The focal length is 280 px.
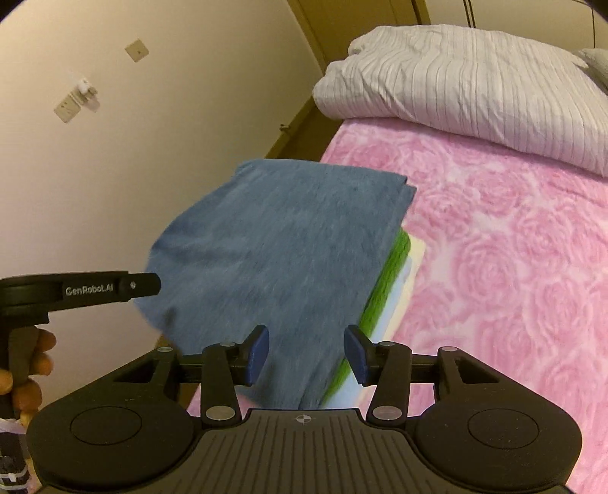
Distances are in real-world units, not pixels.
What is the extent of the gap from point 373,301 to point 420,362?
0.23m

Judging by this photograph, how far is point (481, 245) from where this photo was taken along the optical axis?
15.76 inches

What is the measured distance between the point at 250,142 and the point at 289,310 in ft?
4.59

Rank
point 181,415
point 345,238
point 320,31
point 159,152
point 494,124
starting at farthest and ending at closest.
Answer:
point 320,31, point 159,152, point 494,124, point 345,238, point 181,415

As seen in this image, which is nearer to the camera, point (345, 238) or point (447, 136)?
point (345, 238)

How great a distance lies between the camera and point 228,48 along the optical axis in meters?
1.09

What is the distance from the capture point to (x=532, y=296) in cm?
32.6

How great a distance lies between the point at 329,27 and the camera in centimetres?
135.9

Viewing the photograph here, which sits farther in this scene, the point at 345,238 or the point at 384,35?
the point at 384,35

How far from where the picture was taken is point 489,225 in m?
0.41

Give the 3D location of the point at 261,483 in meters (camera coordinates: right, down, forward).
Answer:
(-0.007, 0.038, 0.037)

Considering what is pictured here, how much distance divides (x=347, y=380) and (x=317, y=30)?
200.5 cm

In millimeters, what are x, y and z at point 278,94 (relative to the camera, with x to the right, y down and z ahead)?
(-133, -990, 1463)

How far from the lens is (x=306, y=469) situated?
41mm

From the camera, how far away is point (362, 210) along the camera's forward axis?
256mm

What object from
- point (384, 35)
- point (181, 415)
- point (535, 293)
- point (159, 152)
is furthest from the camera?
point (159, 152)

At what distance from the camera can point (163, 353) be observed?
8.3 cm

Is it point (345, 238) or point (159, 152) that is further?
point (159, 152)

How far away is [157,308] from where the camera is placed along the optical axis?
0.882ft

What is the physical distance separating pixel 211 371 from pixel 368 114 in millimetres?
687

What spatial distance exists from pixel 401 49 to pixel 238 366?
84.0 cm

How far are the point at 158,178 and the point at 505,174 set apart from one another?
3.942 feet

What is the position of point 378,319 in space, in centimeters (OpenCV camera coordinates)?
(9.3, 6.9, 32.8)
